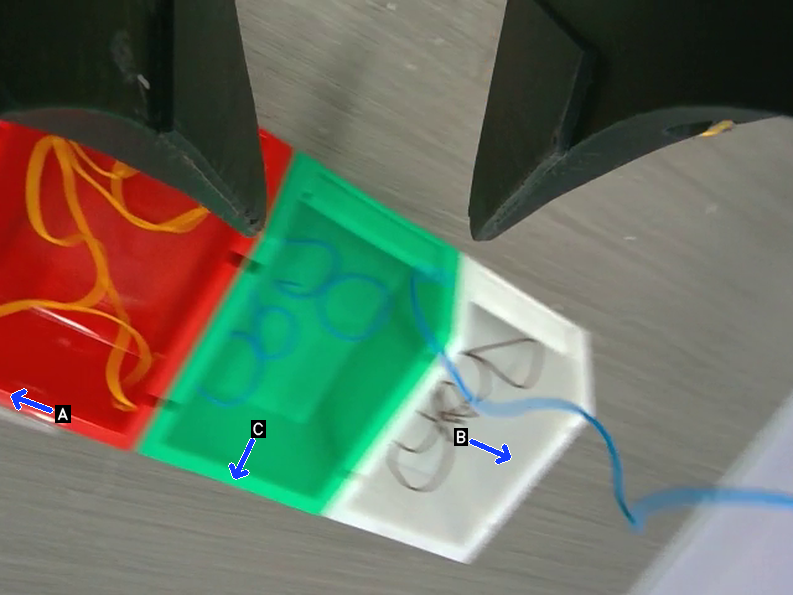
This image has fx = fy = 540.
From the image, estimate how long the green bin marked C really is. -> 0.182 metres
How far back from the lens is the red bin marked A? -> 0.260 metres
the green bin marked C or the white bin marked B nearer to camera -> The green bin
